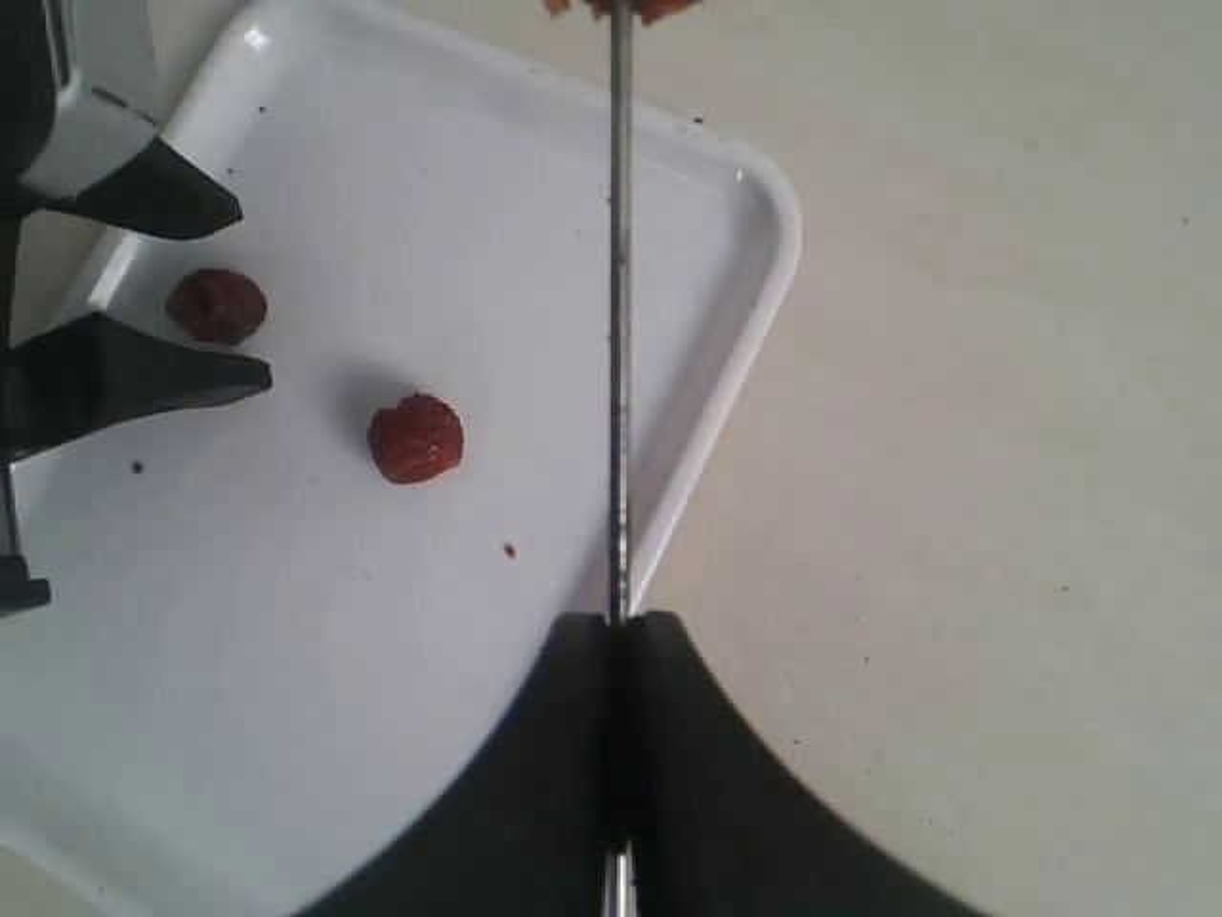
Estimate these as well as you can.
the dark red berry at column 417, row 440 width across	2.4 centimeters
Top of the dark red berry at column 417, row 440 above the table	2.1 centimeters
